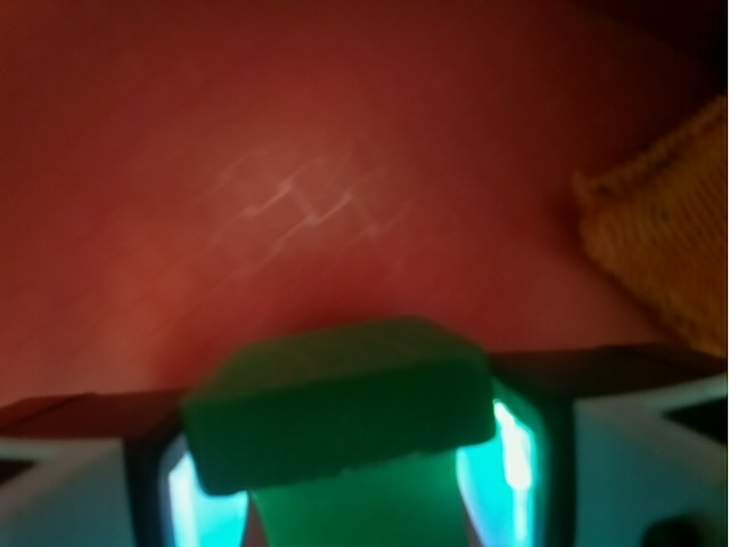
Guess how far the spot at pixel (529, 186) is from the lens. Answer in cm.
7.7 centimeters.

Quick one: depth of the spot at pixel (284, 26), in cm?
7.4 centimeters.

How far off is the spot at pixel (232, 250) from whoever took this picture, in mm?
75 millimeters.

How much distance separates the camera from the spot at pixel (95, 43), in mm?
72 millimeters.

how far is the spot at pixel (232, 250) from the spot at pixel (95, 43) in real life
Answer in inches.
2.1 inches.

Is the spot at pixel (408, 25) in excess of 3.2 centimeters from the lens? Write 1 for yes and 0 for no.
1

